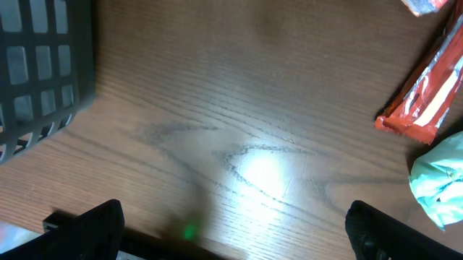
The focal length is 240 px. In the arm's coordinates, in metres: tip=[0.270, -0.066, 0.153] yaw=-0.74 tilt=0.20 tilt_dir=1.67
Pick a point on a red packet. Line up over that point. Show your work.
Red packet: pixel (412, 118)
Where the gripper would land: (255, 113)
Offset right in the image ≈ 0.141 m
Offset up in the image ≈ 0.008 m, after correcting for the viewing angle (in raw pixels, the point is below the landing spot)
Image right, in the arm's axes = (cos(yaw), sin(yaw)) = (cos(-0.74), sin(-0.74)) = (0.738, -0.674)
Image up, in the arm's axes = (-sin(yaw), cos(yaw)) = (0.674, 0.738)
Move = offset right · image right + offset up · image up = 0.141 · (0.738, -0.674) + 0.008 · (0.674, 0.738) = (0.109, -0.089) m
Target = tip + move = (0.270, -0.066) + (0.109, -0.089) = (0.379, -0.155) m
Length of the move = √(0.109² + (-0.089)²) = 0.141 m
Lined up already (within 0.02 m)? 0.141 ≥ 0.02, so no
